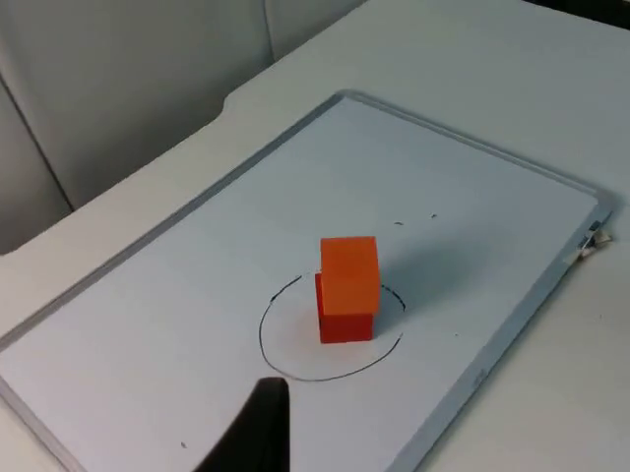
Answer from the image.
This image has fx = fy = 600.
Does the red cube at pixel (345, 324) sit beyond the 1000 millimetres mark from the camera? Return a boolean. False
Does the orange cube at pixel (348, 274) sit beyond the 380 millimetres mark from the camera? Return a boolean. True
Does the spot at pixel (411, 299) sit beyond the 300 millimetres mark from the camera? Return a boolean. True
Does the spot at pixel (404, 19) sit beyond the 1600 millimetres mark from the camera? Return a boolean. False
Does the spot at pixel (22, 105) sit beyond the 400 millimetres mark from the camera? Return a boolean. True
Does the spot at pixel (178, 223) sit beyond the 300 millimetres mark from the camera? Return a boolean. True
